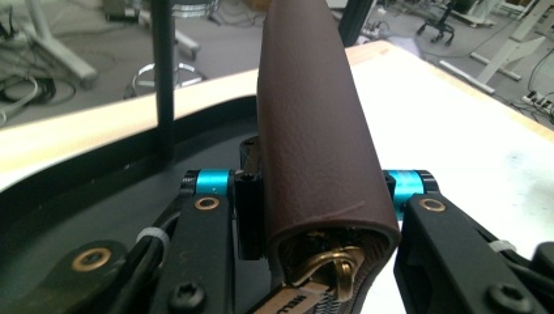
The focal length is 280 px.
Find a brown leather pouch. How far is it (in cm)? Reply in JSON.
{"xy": [333, 234], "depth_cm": 7.2}
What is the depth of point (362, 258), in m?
0.073
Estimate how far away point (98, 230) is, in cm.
17.9
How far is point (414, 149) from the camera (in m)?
0.346
